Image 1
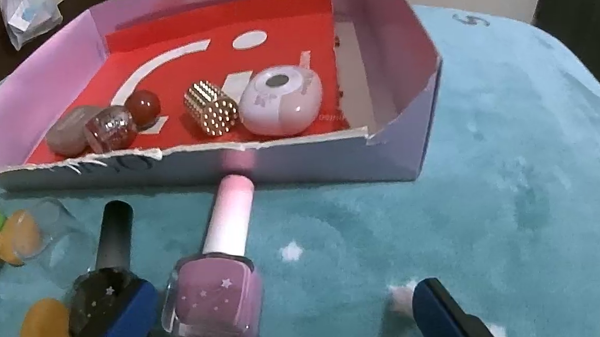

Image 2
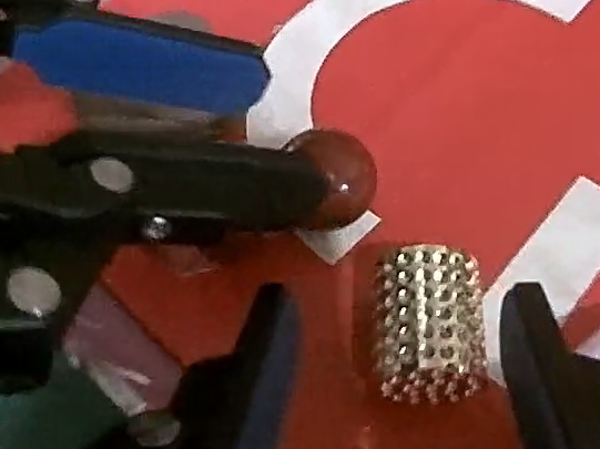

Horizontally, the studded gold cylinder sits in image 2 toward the right.
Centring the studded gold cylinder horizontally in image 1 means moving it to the right.
